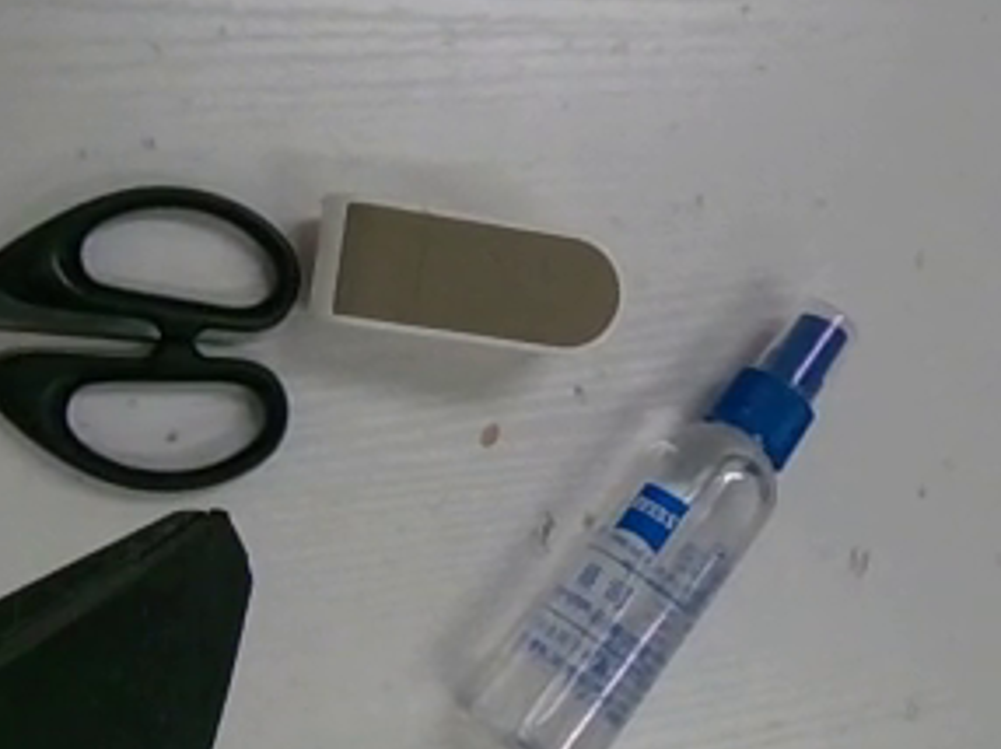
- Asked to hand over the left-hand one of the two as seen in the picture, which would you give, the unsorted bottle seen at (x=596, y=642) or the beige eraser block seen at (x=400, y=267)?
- The beige eraser block
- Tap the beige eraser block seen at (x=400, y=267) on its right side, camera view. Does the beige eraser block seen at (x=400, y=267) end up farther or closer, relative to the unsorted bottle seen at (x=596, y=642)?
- Farther
